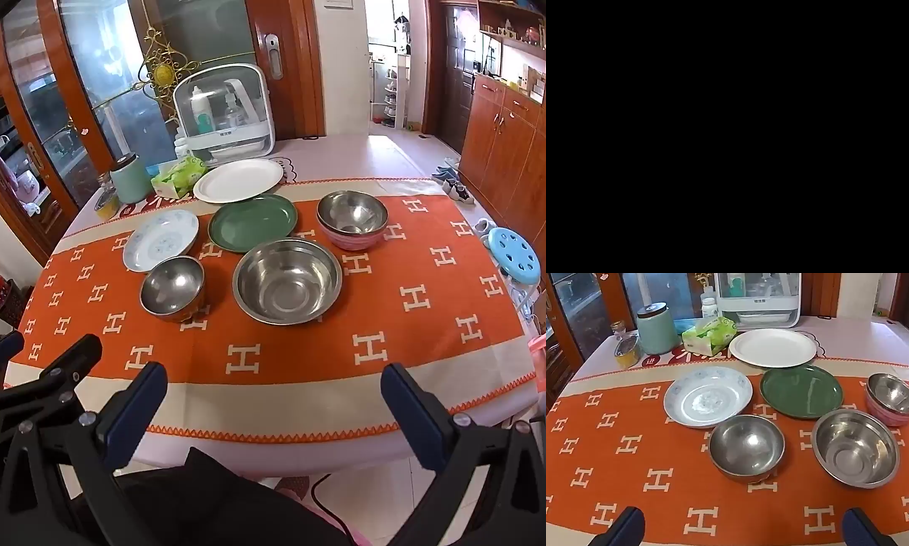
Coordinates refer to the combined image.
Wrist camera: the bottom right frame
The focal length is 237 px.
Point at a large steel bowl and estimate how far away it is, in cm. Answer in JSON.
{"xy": [856, 446], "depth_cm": 38.5}
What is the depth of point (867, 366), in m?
0.547
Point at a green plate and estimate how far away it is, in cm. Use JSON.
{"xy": [801, 391], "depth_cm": 48.0}
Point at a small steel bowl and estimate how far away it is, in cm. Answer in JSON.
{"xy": [747, 446], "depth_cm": 36.8}
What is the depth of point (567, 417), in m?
0.496
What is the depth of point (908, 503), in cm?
31.2
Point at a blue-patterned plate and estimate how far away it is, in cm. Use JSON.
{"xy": [709, 396], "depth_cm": 48.4}
